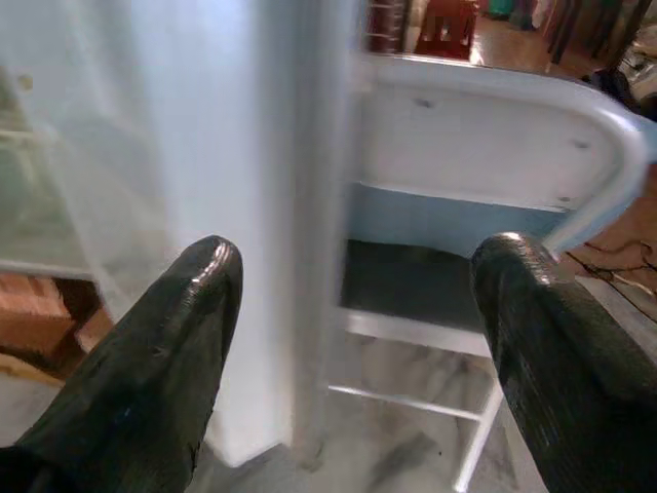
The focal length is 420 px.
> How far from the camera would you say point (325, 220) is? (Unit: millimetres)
~304 millimetres
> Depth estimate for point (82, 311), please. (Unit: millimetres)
~966 millimetres
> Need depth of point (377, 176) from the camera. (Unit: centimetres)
~48 centimetres
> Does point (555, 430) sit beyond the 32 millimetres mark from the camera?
Yes
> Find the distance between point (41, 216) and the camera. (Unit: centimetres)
~89 centimetres
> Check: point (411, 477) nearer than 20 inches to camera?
No
